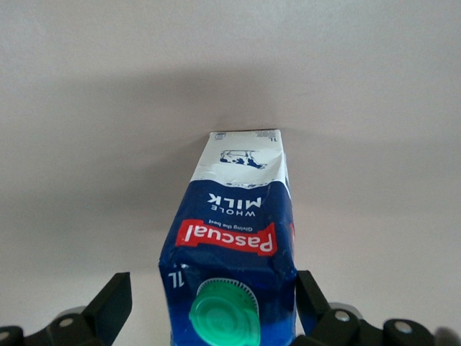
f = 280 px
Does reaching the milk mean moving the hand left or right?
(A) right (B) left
(A) right
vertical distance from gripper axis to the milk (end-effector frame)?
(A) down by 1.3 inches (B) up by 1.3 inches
(B) up by 1.3 inches
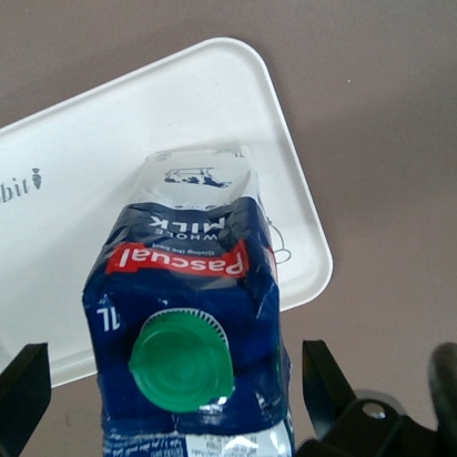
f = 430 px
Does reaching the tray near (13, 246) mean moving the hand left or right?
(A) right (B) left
(B) left
